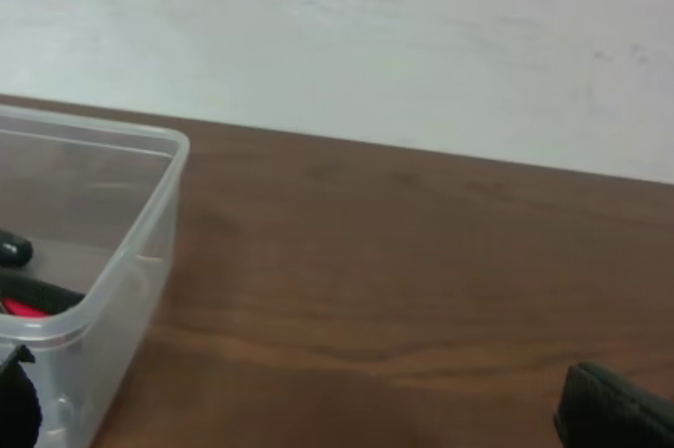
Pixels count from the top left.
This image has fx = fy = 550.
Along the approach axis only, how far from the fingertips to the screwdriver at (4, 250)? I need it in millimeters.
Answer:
252 millimeters
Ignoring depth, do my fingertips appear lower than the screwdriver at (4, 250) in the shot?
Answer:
yes
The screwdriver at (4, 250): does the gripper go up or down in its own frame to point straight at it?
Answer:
down
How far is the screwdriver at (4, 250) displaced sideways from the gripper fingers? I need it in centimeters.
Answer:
19.9 centimeters left
